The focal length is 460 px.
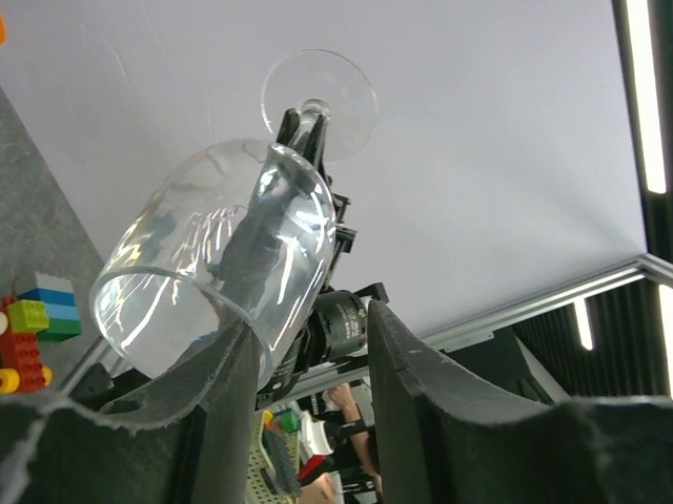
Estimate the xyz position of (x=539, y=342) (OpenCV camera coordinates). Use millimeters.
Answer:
(2134, 957, 4809)

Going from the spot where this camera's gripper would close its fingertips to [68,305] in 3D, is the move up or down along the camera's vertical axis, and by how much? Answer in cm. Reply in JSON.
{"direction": "down", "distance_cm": 5.0}

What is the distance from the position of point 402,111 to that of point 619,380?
391.0 cm

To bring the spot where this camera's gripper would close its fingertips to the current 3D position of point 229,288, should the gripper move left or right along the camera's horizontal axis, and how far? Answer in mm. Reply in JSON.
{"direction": "left", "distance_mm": 23}

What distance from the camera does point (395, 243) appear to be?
2.746ft

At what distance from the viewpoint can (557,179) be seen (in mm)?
819

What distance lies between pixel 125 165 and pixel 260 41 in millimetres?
302

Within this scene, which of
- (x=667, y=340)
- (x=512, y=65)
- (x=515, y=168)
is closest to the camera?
(x=512, y=65)

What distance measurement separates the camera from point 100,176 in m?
0.754

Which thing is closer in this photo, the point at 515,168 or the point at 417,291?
the point at 515,168

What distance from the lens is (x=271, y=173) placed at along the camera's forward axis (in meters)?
0.151

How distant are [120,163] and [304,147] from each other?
0.629 m

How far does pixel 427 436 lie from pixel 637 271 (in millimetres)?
993

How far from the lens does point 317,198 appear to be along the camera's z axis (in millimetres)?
161

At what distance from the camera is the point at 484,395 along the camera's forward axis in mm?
75

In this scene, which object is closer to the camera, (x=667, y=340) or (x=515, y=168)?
(x=515, y=168)

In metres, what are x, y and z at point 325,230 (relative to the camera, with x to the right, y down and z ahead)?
(-0.004, -0.008, 0.161)

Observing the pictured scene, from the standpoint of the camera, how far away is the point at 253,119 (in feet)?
2.432

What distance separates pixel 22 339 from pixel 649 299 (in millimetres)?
3458

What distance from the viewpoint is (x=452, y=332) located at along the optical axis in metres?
0.903

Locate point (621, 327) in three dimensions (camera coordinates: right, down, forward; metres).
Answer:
(2.139, 0.565, 3.436)

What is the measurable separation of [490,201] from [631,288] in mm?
2927

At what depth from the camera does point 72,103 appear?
713 millimetres

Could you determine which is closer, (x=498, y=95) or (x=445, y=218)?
(x=498, y=95)

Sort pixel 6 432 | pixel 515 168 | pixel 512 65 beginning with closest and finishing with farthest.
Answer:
pixel 6 432 → pixel 512 65 → pixel 515 168

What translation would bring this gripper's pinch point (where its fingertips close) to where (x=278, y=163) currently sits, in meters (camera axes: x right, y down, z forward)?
(-0.014, -0.050, 0.007)

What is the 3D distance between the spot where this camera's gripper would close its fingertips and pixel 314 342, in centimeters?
22.1
